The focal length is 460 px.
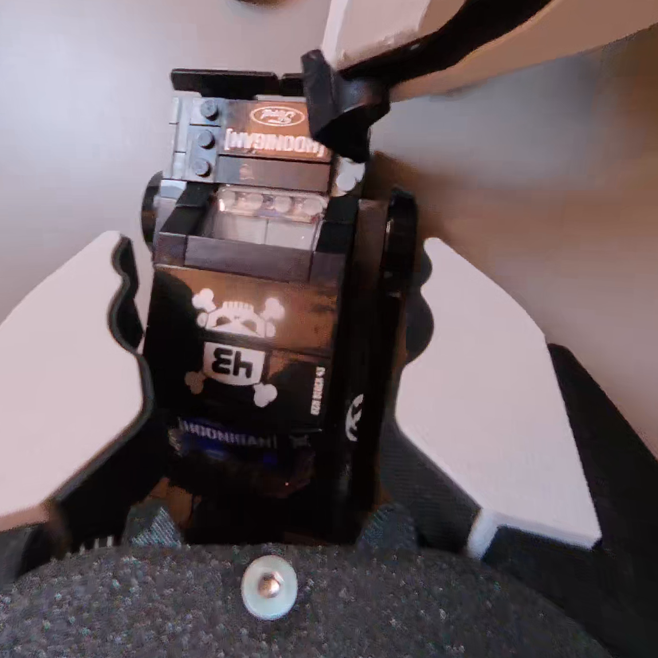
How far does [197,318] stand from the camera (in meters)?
0.112

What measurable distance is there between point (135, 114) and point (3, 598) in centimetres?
14.8

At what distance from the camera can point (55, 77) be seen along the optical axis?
0.147 metres

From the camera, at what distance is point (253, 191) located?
120mm

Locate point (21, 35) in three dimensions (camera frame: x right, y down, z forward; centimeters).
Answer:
(-11.5, -11.0, 14.6)

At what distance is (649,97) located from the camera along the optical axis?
0.139 metres

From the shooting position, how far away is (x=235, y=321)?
0.111 meters

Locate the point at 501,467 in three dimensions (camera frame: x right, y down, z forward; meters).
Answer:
(0.023, 0.019, 0.072)

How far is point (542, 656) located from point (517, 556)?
1.2 cm

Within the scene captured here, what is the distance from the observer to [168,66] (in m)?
0.145

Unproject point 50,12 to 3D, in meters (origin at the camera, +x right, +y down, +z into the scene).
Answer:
(-0.103, -0.117, 0.144)

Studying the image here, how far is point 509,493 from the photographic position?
0.070 metres

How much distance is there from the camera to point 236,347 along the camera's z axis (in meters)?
0.112

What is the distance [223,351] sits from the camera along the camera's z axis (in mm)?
112

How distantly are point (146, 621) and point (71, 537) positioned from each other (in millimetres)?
22

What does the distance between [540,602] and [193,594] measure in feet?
0.119
